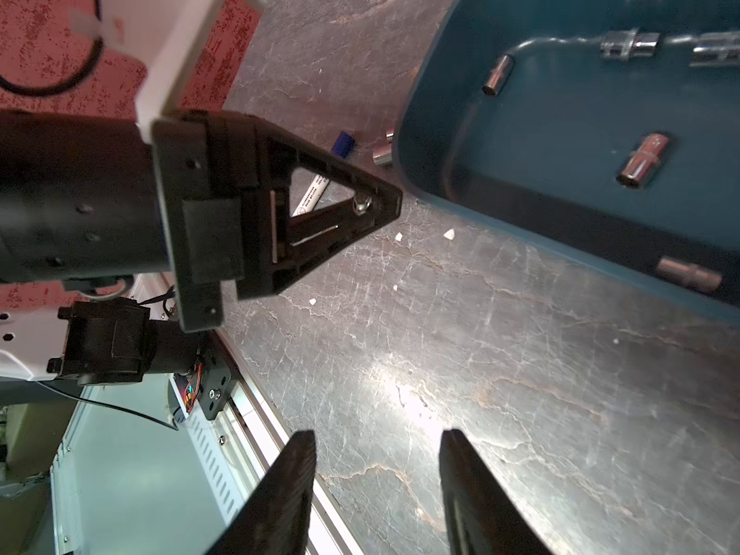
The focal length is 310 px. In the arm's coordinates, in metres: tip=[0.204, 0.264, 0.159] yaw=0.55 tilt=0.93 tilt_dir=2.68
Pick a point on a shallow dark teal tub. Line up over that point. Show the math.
Shallow dark teal tub: at (518, 158)
Where the gripper would land: (501, 408)
Error right in the picture ≈ 0.031 m
Error up in the picture ≈ 0.167 m
Picture right, in the arm's axes = (cos(yaw), sin(yaw)) = (cos(0.55), sin(0.55)) = (0.853, 0.523)
Picture up, in the arm's axes = (-sin(yaw), cos(yaw)) = (-0.523, 0.853)
Move = error right × picture right + error up × picture up = 0.031 × (0.853, 0.523) + 0.167 × (-0.523, 0.853) = (-0.061, 0.159) m
New position = tip + move = (0.204, 0.264) + (-0.061, 0.159) = (0.143, 0.423) m
Length of the move = √((-0.061)² + 0.159²) = 0.170 m
Lined up to begin with (within 0.02 m)? 0.170 ≥ 0.02, so no
